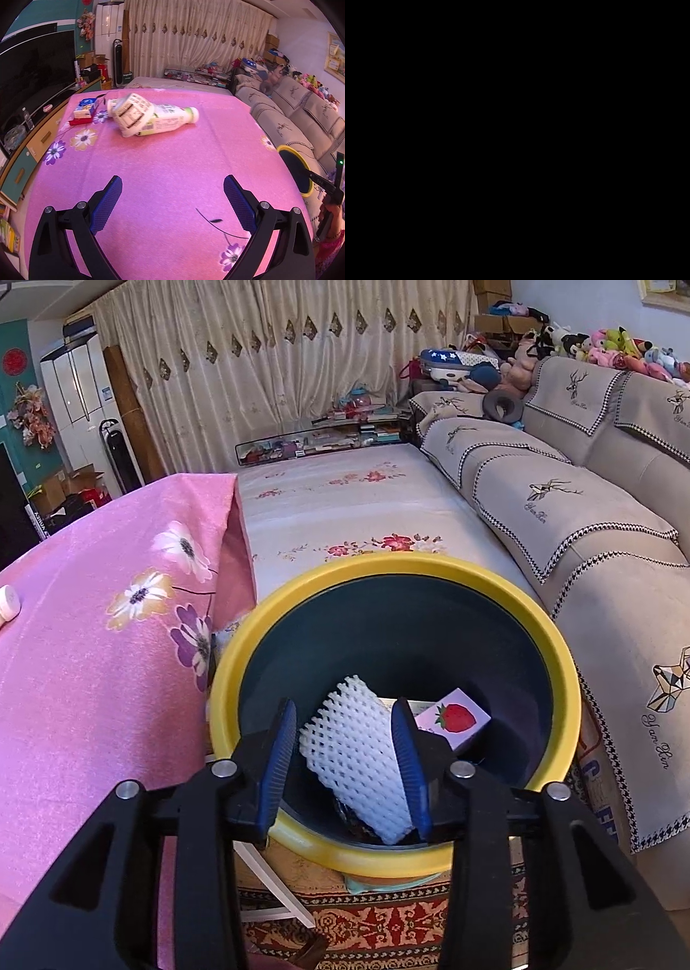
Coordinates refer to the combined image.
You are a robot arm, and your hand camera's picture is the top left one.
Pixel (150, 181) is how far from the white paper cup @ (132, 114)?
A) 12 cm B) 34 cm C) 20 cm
A
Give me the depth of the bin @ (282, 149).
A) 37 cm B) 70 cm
A
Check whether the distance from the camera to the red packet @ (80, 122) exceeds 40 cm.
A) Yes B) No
B
